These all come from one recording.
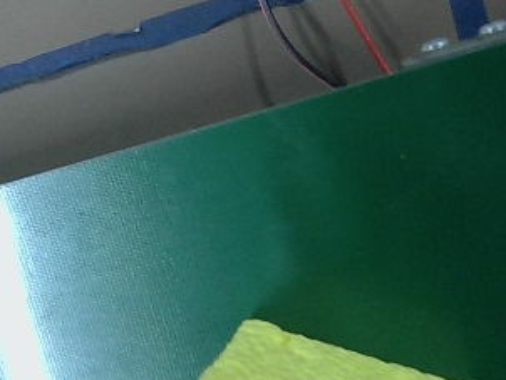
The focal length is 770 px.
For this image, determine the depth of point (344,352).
19 centimetres

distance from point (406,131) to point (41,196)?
10 centimetres

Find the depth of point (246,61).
27 centimetres

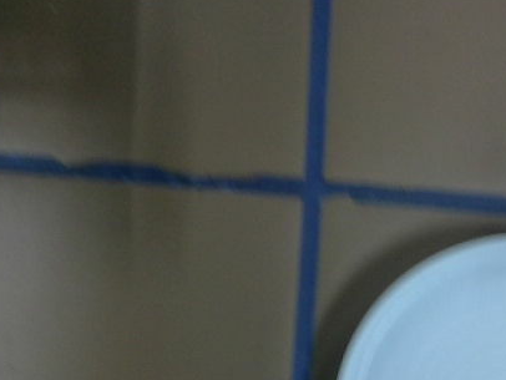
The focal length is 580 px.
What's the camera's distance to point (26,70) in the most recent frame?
31 centimetres

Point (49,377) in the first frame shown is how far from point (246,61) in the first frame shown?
12 centimetres

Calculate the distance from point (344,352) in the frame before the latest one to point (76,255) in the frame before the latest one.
7 centimetres

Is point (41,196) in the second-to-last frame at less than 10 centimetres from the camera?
No

